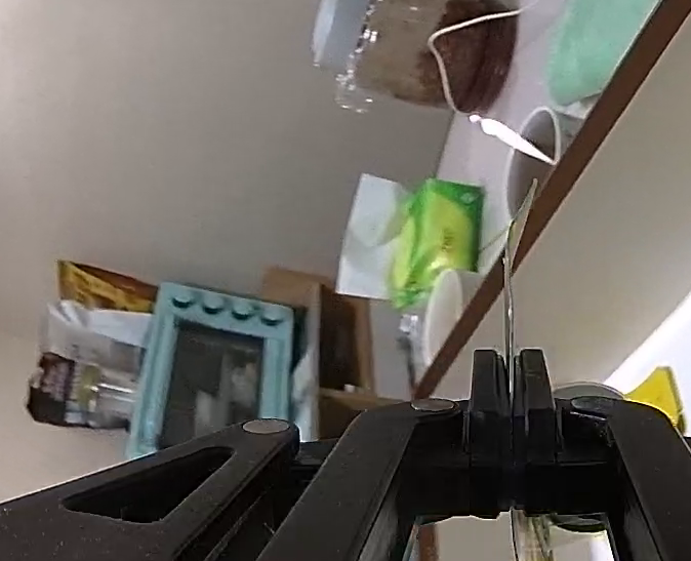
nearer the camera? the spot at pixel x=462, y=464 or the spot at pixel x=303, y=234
spot at pixel x=462, y=464

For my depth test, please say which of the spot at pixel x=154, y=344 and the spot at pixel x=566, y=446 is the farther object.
spot at pixel x=154, y=344

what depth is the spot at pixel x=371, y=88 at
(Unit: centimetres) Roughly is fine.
83

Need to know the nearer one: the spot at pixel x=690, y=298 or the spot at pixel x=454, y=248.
spot at pixel x=690, y=298

